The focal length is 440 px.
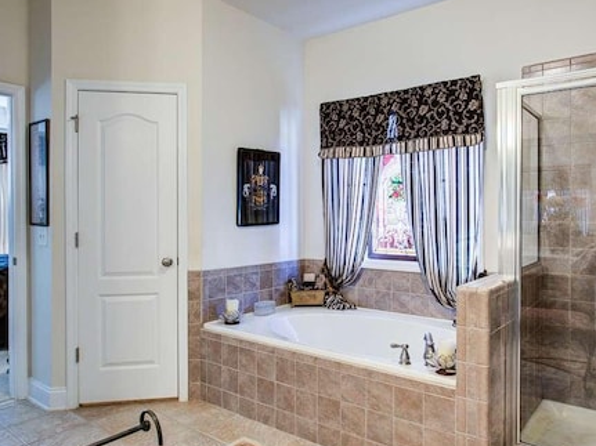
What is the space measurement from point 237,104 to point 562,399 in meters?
3.00

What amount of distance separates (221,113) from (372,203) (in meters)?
1.33

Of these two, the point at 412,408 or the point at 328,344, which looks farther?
the point at 328,344

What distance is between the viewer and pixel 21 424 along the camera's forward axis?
9.95 ft

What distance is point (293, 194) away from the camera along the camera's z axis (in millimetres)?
3936

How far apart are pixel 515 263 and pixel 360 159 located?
5.42 ft

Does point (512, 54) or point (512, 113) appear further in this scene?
point (512, 54)

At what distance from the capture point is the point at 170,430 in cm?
284

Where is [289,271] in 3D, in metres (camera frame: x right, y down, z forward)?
(-0.06, 0.42, 3.89)

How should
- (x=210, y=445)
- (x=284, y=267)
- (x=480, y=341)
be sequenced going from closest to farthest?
(x=480, y=341) → (x=210, y=445) → (x=284, y=267)

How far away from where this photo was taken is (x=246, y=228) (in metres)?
3.57

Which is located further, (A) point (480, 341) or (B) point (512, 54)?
(B) point (512, 54)

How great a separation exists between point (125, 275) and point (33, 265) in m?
0.70

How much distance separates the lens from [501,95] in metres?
2.23

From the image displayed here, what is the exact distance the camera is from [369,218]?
3.53 m

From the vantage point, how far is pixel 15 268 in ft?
11.4

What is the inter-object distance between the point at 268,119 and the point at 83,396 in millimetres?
2432

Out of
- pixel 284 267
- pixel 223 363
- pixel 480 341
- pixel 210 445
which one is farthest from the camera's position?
pixel 284 267

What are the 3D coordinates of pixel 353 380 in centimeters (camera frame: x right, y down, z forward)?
(31, 87, 241)

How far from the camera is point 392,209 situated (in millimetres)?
3541

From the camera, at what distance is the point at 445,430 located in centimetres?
205

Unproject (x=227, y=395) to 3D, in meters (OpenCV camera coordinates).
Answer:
(-0.46, 1.17, 3.07)

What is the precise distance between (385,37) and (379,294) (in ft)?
6.70
